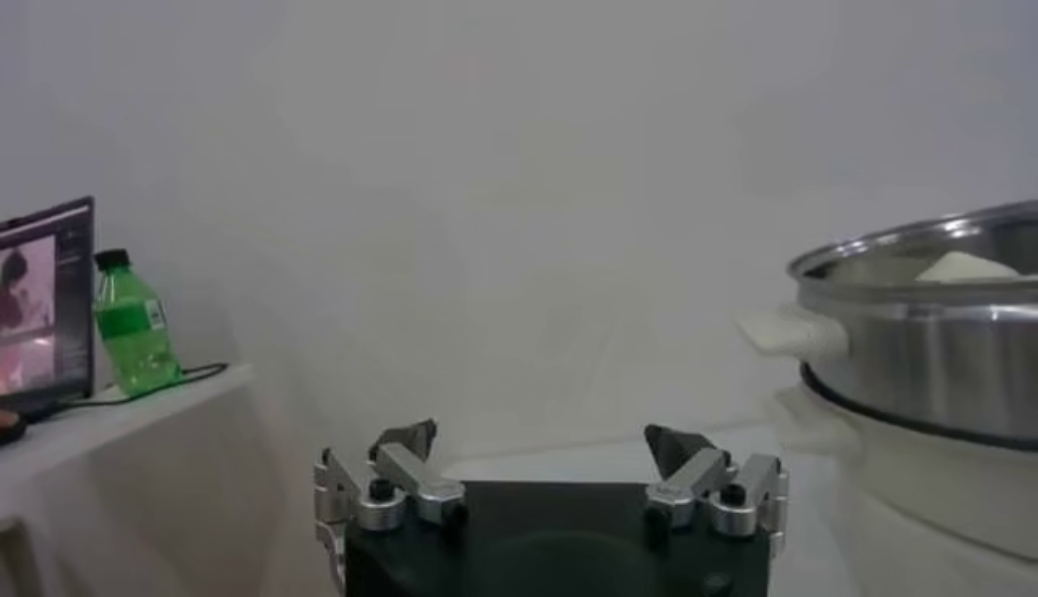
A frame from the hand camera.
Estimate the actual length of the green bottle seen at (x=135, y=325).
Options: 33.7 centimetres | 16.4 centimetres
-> 16.4 centimetres
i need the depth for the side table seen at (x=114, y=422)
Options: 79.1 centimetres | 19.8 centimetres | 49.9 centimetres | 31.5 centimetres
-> 49.9 centimetres
